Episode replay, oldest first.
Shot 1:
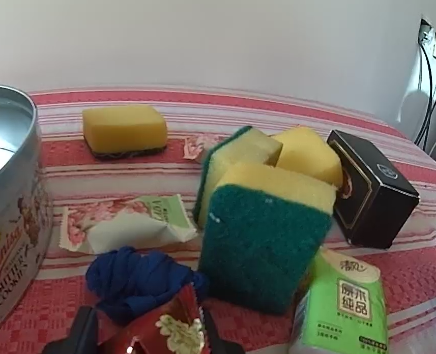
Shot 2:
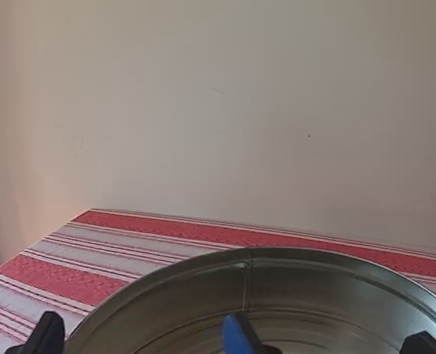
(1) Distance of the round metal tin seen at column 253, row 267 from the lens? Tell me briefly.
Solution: I'd estimate 10.0 inches.
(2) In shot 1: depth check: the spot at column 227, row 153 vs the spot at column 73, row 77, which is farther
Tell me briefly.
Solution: My answer is the spot at column 73, row 77.
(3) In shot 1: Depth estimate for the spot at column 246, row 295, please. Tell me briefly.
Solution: The spot at column 246, row 295 sits about 5.9 inches away.
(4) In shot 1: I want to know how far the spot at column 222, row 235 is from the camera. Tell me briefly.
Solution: The depth is 5.4 inches.
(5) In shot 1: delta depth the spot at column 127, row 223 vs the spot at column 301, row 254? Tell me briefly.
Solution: My estimate is 1.2 inches.
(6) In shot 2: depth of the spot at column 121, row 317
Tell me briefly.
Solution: 7.3 inches or so.
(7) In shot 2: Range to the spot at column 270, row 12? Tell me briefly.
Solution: Depth: 15.4 inches.
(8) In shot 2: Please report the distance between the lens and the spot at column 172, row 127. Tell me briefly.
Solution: Close to 18.6 inches.
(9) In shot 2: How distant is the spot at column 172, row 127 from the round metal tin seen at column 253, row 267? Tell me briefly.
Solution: About 11.1 inches apart.
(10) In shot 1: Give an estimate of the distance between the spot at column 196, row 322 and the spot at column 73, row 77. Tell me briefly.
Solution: Best guess: 18.0 inches.
